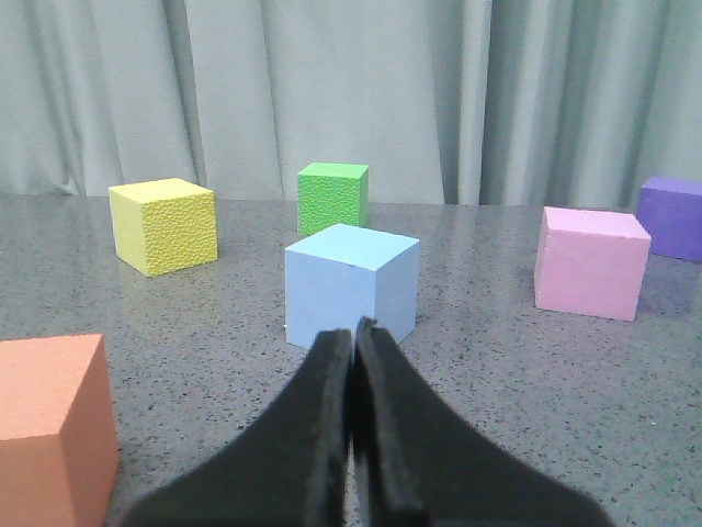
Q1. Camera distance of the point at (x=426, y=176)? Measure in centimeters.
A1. Around 63.9cm

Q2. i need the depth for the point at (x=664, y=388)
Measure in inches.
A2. Around 11.5in

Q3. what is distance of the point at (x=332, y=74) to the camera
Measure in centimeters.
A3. Around 60.4cm

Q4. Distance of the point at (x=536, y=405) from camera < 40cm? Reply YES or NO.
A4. YES

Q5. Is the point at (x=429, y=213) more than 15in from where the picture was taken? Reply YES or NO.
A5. YES

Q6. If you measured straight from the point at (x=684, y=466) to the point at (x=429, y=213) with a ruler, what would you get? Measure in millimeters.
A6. Around 395mm

